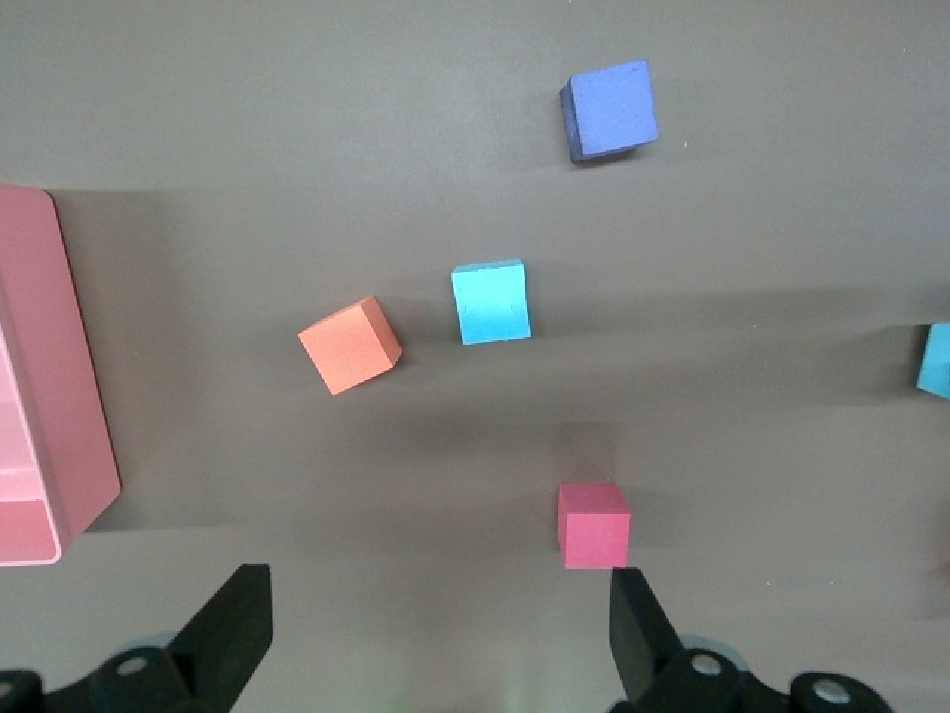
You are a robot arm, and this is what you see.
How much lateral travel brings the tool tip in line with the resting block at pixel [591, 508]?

right: 11.4 cm

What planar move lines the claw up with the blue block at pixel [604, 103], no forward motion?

right: 10.5 cm, up: 23.5 cm

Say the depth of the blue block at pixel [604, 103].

43.5 cm

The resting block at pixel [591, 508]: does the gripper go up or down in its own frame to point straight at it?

down

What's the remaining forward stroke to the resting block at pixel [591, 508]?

36.7 cm

